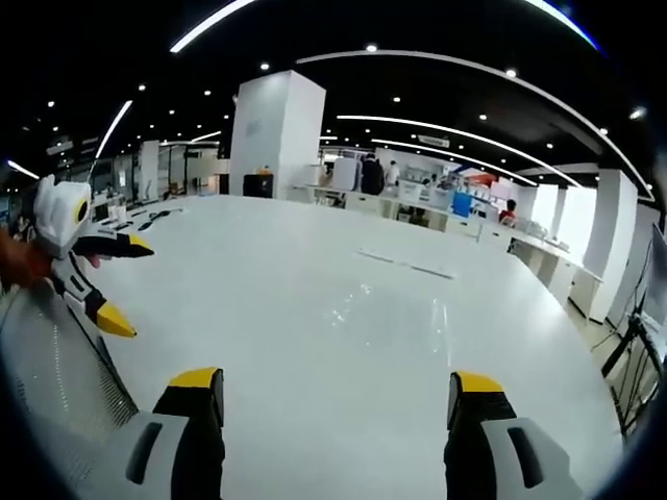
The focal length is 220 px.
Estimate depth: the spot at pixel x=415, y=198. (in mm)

2136 mm

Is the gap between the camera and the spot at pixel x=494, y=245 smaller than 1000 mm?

no

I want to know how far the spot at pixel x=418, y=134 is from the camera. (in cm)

462.3 cm

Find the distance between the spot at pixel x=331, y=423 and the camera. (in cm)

17.4 cm

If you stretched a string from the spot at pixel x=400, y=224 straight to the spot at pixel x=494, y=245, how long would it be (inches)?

64.8 in

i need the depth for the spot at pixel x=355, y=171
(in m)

2.233 m

